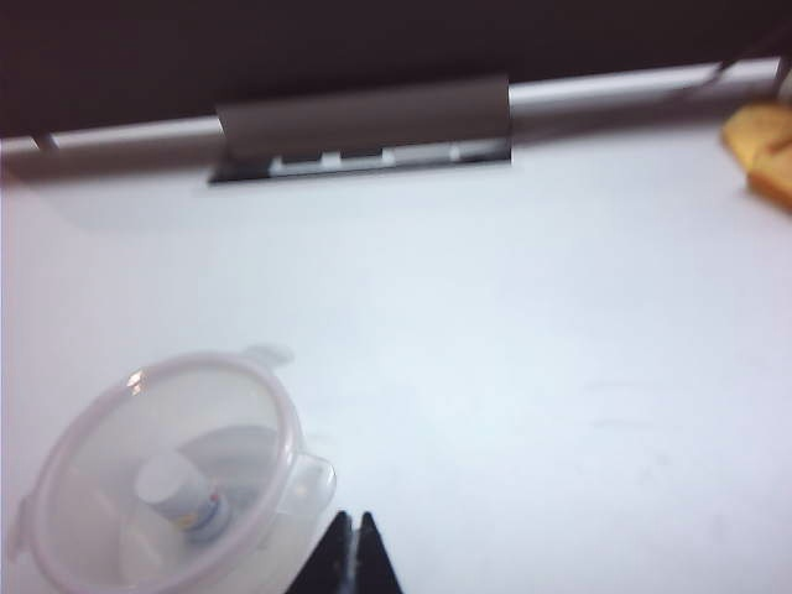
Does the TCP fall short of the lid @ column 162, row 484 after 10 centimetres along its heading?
yes
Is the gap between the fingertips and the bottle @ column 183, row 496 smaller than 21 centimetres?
no
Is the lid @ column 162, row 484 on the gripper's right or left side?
left
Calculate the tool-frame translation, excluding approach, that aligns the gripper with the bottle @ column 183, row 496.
left 12.6 centimetres and down 19.9 centimetres
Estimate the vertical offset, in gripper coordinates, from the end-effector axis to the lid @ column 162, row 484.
down 19.2 centimetres
